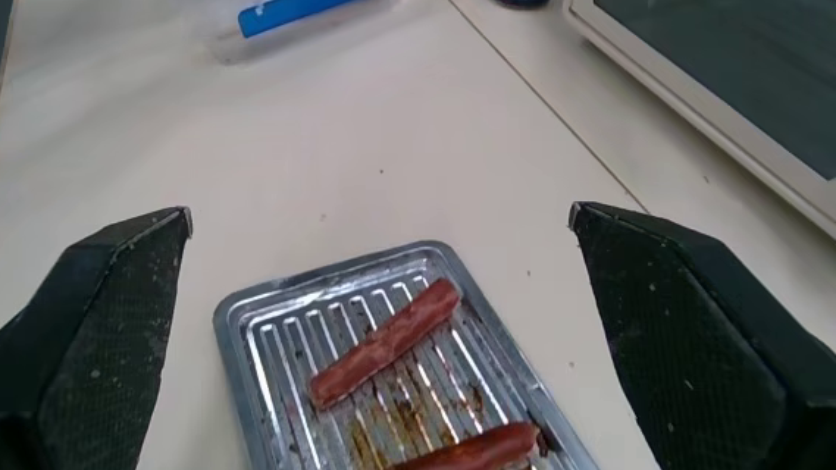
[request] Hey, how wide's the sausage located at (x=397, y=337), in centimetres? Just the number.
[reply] 1.7
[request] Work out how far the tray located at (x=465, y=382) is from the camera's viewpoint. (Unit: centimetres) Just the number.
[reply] 27.5
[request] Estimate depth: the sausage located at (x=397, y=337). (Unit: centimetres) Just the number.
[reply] 27.5
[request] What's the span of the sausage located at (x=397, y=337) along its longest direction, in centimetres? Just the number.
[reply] 8.8
